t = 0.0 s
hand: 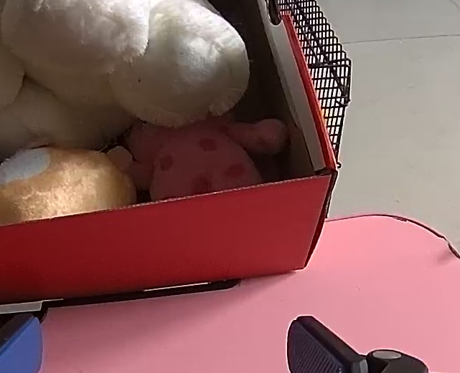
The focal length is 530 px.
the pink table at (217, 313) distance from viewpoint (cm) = 31.2
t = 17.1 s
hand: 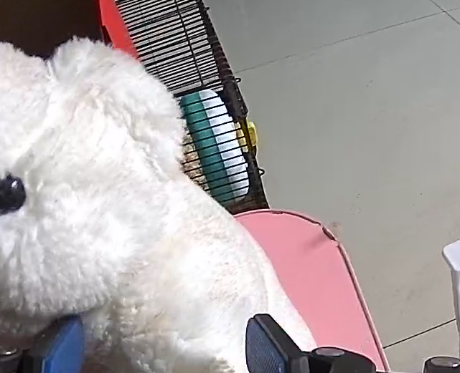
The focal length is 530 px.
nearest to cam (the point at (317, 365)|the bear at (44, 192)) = point at (317, 365)
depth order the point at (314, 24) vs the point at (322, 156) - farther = point at (314, 24)
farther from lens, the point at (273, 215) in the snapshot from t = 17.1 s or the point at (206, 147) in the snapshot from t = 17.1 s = point at (206, 147) in the snapshot from t = 17.1 s
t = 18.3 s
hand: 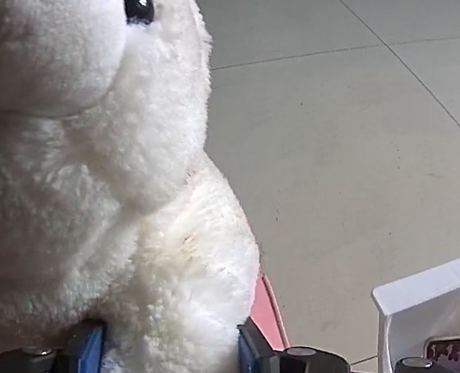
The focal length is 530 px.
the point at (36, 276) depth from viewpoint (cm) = 11.1
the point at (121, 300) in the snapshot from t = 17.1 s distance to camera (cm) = 12.9
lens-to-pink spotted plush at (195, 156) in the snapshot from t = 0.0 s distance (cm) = 31.3
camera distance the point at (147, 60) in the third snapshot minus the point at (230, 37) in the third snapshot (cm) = -92.7
